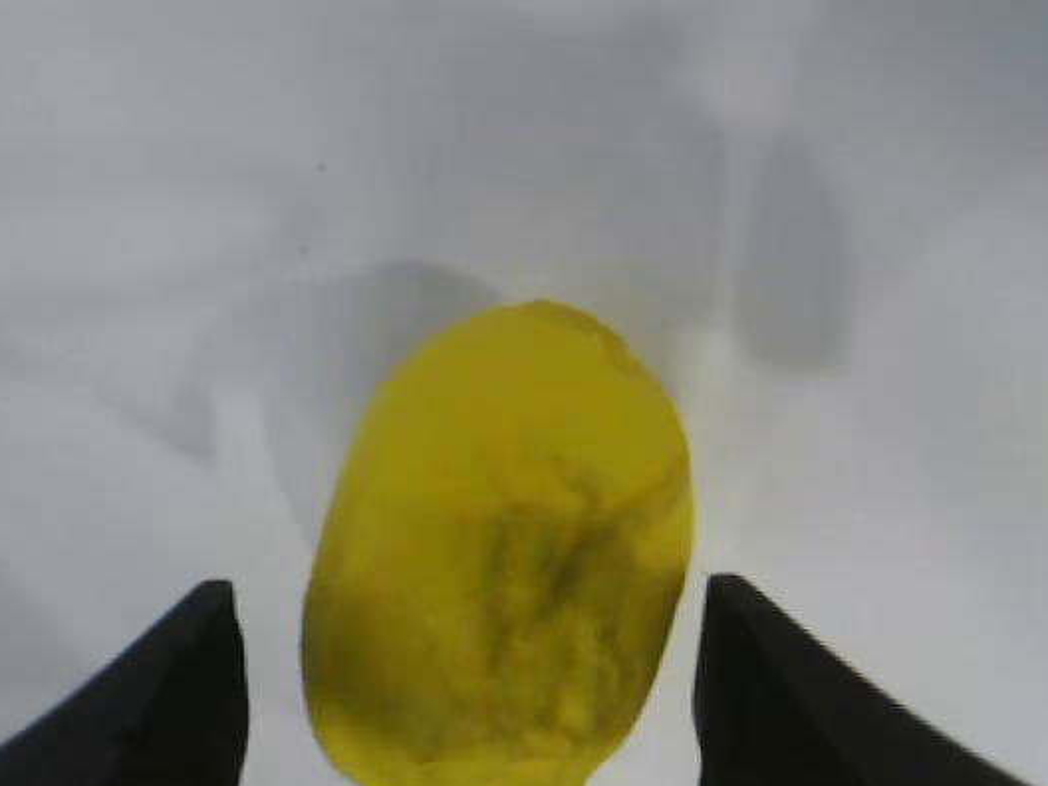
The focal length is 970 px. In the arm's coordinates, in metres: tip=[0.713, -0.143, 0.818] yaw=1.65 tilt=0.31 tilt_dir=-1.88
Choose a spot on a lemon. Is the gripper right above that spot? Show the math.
Lemon: at (499, 598)
Where the gripper would land: (465, 644)
Gap right in the picture ~ 0.006 m
Gap up in the picture ~ 0.011 m
Picture right, in the arm's axes = (cos(yaw), sin(yaw)) = (cos(1.65), sin(1.65)) = (-0.079, 0.997)
Picture up, in the arm's axes = (-sin(yaw), cos(yaw)) = (-0.997, -0.079)
Move = gap right * picture right + gap up * picture up = 0.006 * (-0.079, 0.997) + 0.011 * (-0.997, -0.079) = (-0.011, 0.005) m
New position = tip + move = (0.713, -0.143) + (-0.011, 0.005) = (0.702, -0.138) m
Distance to move = sqrt((-0.011)**2 + 0.005**2) = 0.012 m
Lined up (within 0.02 m)? 0.012 < 0.02, so yes
